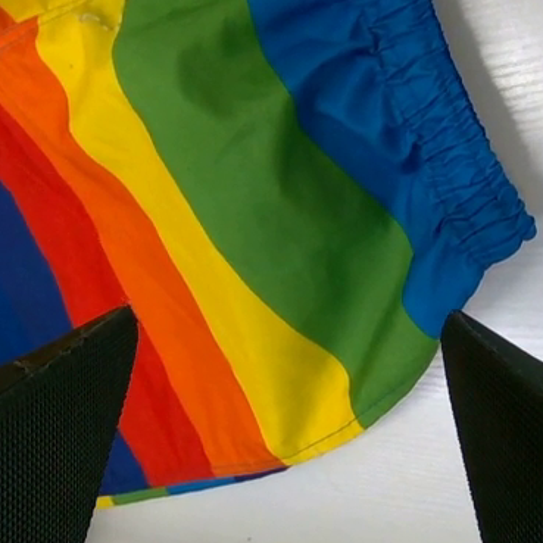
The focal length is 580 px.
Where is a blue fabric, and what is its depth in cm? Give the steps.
Location: (350, 37)
Edges: (305, 127), (453, 65)
Span in pixels = √((453 − 305)² + (127 − 65)²) = 160 px
Physical span ≈ 5.9 cm
Depth = focal length × physical span / span in pixels = 580 × 5.9 / 160 = 21.4 cm
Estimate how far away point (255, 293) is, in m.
0.254
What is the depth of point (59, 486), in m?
0.106
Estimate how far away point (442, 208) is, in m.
0.217
